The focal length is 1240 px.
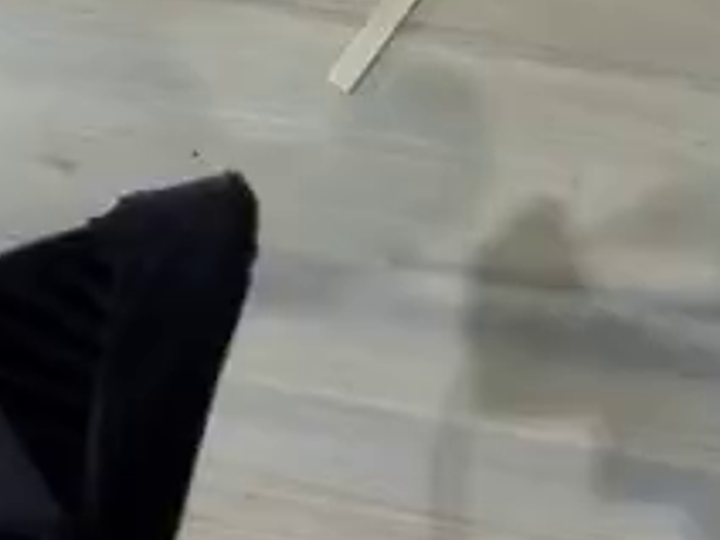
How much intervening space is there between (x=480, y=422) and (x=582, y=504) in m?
0.050

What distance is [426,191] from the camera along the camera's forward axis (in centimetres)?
48.8

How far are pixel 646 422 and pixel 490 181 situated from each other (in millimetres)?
111

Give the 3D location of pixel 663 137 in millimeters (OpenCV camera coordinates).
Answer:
(118, -51, 472)

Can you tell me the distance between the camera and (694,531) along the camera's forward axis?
0.477m

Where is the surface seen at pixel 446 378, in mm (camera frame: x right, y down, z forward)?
(34, 42, 490)

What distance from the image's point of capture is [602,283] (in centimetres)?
47.9

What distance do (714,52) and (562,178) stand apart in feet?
0.255

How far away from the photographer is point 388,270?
1.614ft

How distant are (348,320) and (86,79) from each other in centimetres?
14.2

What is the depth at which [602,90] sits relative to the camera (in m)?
0.475

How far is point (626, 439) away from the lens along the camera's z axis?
0.480m

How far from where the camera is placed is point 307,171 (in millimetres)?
496

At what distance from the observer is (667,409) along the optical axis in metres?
0.477

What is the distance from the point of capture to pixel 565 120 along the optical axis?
478 millimetres

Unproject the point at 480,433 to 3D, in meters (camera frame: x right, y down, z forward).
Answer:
(0.047, 0.062, 0.489)

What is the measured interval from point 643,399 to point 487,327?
66mm
